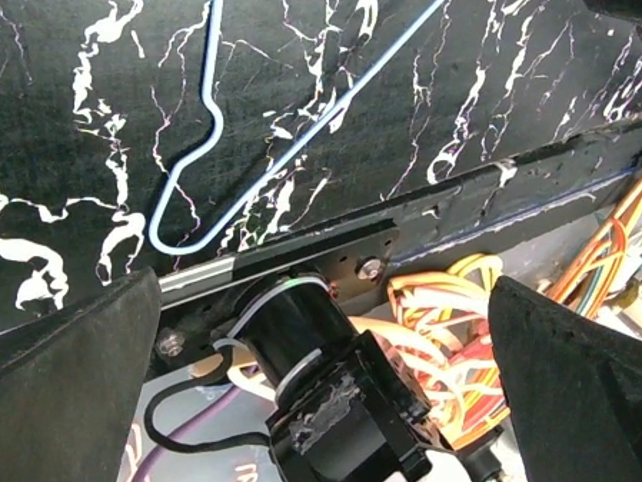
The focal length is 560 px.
The range from the camera to the point at <468, 241> is four hundred ninety-two millimetres.
The distance from the camera to the point at <539, 195> exceeds that to the point at <529, 416> by four hundred six millimetres.
The estimated depth of the point at <522, 79> from the camera is three hundred sixty-five millimetres.
The distance from the camera to the point at <100, 33> comes out to one hundred ninety-three millimetres.
The distance from the camera to the point at <469, 65> is three hundred twenty-three millimetres.
The point at <82, 425> appears at a camera distance of one hundred seven millimetres.
The Euclidean distance from the point at <100, 33> to the point at <469, 65> measures two hundred twelve millimetres.
